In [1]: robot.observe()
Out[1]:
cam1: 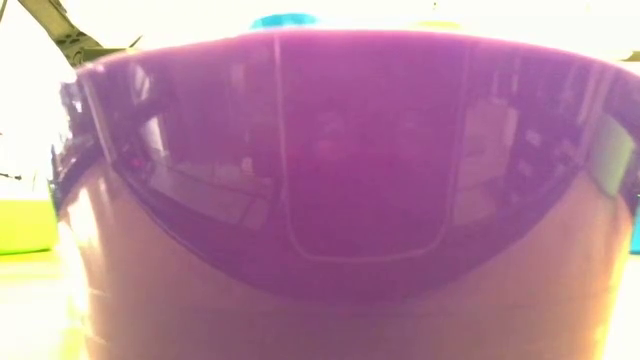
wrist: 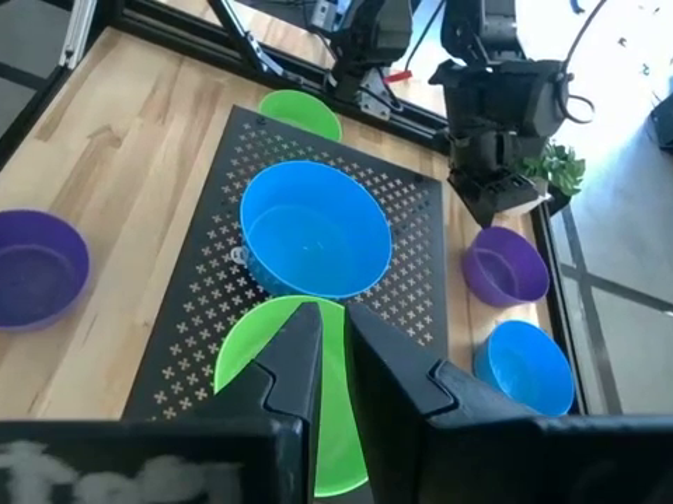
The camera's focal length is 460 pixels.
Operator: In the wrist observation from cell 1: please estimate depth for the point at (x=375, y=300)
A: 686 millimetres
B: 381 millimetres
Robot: B
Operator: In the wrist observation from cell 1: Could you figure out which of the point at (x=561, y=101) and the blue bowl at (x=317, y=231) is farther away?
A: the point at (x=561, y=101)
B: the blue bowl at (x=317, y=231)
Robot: A
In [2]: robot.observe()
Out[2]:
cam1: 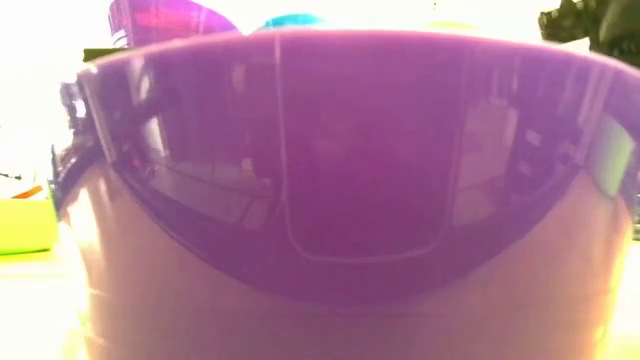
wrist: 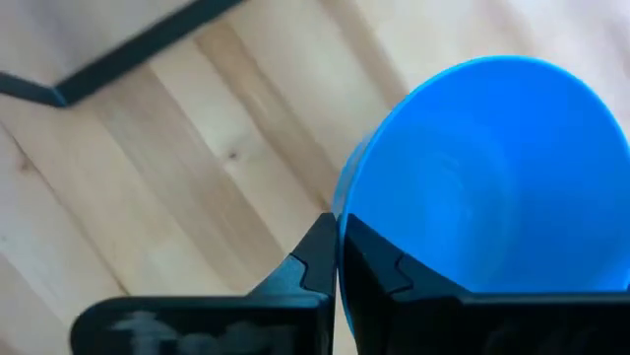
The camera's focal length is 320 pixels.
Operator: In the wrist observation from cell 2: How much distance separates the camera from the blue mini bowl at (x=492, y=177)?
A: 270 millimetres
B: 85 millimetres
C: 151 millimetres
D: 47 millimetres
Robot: C
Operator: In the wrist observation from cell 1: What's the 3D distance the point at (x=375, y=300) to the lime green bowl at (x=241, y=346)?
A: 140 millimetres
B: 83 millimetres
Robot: A
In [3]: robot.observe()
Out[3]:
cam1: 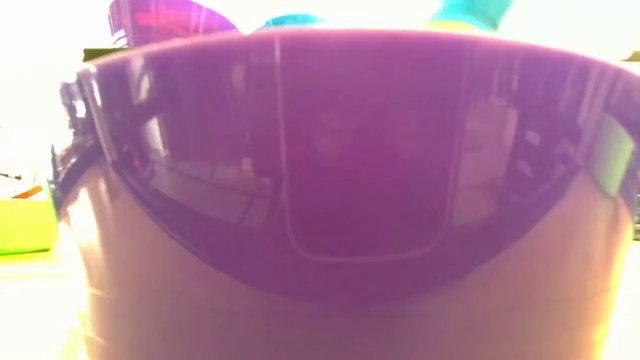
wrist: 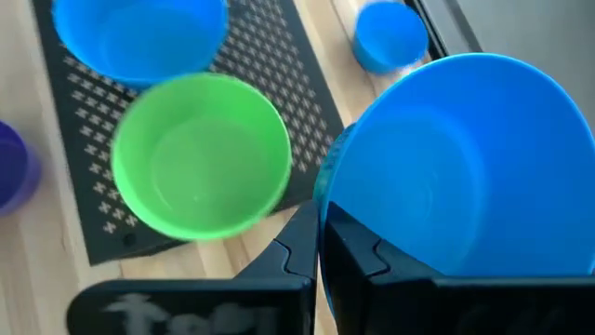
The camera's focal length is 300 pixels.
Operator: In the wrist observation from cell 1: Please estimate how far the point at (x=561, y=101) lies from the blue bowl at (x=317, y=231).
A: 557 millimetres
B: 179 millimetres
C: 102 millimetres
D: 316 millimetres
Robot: D
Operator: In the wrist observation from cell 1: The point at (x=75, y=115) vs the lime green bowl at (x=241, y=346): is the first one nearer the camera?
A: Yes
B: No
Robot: B
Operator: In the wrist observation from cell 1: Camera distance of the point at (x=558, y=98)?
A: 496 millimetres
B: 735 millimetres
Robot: A
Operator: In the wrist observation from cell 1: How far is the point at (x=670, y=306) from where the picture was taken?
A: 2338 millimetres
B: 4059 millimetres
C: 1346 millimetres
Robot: A
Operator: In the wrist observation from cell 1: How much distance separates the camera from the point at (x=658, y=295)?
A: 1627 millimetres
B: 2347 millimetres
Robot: B
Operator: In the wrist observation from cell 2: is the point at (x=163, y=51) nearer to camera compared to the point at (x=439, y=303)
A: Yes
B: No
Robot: B
